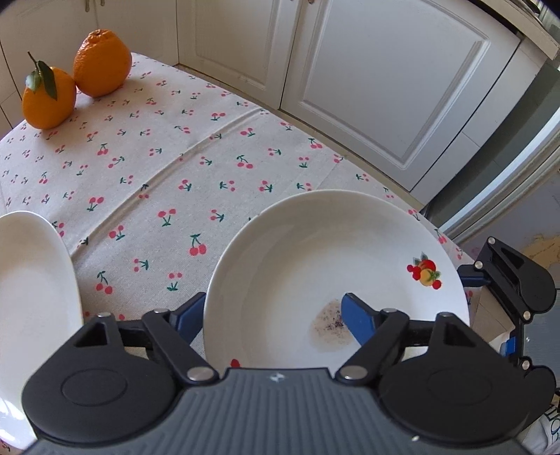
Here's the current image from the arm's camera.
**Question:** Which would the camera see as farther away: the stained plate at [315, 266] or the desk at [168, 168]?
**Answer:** the desk

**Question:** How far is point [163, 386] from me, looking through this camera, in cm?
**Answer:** 5.2 centimeters

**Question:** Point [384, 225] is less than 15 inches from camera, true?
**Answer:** yes

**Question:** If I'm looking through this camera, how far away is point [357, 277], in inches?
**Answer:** 6.8 inches

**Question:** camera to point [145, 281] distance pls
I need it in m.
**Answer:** 0.163 meters

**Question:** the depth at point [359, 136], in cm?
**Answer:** 82.9 centimeters

